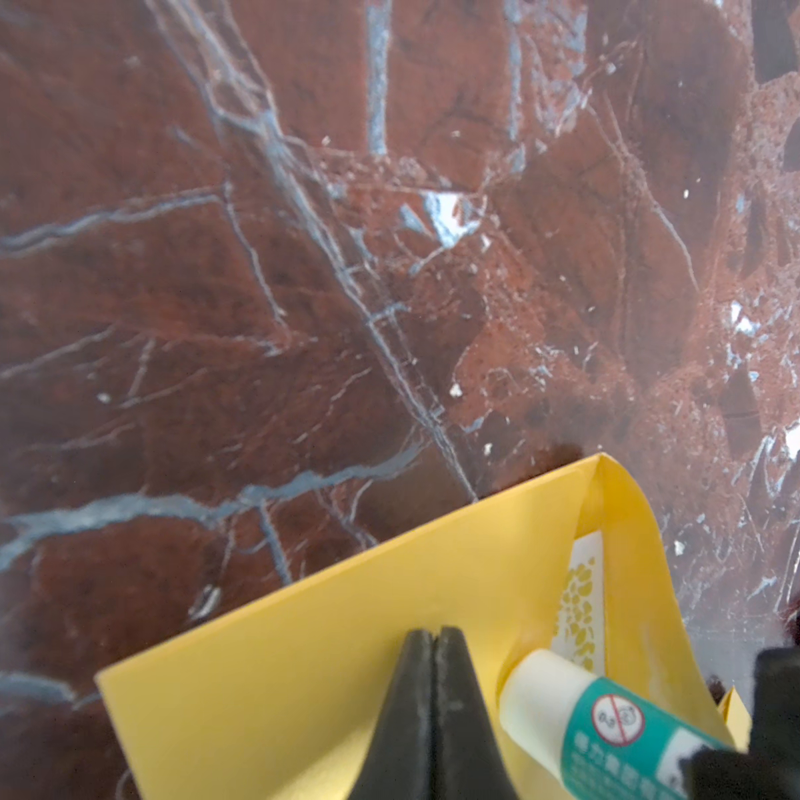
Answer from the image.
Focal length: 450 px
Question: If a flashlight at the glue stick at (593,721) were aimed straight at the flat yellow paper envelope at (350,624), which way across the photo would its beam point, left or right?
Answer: Left.

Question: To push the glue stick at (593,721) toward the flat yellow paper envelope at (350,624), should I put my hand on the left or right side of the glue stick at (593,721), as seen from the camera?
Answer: Right.

